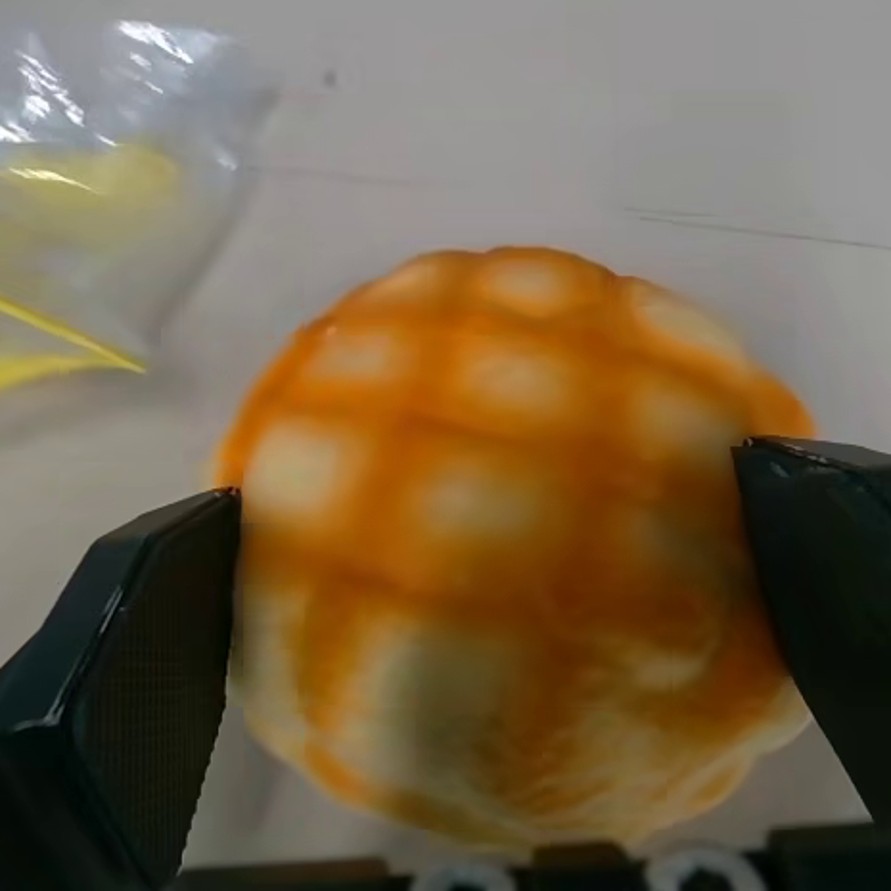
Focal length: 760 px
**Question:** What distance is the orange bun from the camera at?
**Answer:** ~7.8 cm.

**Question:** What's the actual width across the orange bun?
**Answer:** ~5.8 cm.

